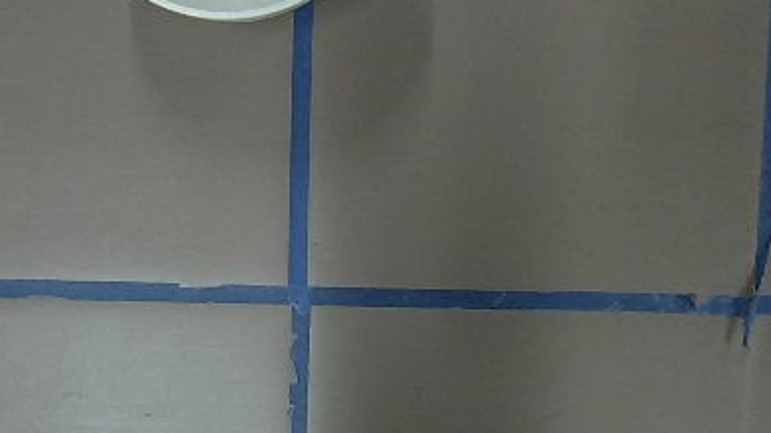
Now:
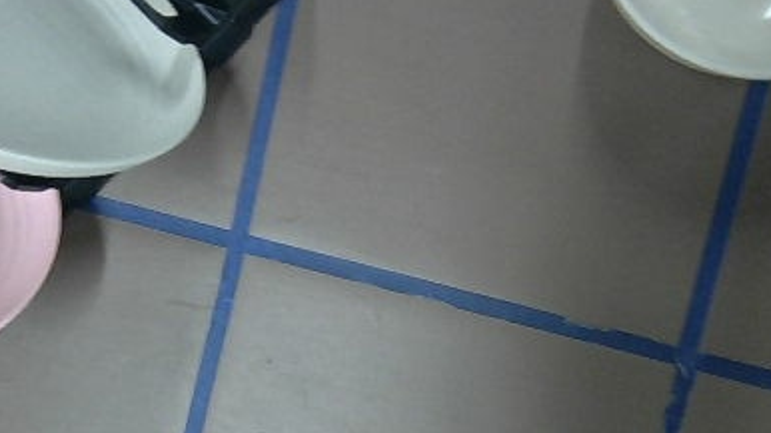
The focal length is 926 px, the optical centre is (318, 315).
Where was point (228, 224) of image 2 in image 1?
out of view
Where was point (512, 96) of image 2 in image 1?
[74, 84]
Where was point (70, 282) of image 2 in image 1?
out of view
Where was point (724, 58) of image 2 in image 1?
[236, 5]
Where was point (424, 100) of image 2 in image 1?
out of view
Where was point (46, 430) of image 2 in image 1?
out of view
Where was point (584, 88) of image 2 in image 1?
[140, 62]
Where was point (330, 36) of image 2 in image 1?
out of view
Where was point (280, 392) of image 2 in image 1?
out of view
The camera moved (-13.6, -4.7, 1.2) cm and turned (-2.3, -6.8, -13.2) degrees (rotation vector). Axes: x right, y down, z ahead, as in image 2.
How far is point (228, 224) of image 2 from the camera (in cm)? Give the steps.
Same point in image 1: out of view, so can't triangulate
Depth by eye ≈ 49.8 cm
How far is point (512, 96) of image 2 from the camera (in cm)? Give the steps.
Same point in image 1: (74, 84)
Lens distortion: small
Corrected for the turn = (74, 84) rotated by (2.3, 6.8, 13.2) degrees = (248, 13)
Parallax in x = 248 - 512 = -264 px
Pixels from centre = 248 - 318 = -70 px
Depth = (focal length · move right - pixels from centre · move ahead) / parallax = (926 · (-13.6) - (-70) · 1.2) / (-264) = (-12593.6 - (-84)) / (-264) = -12509.6 / (-264) = 47.4 cm
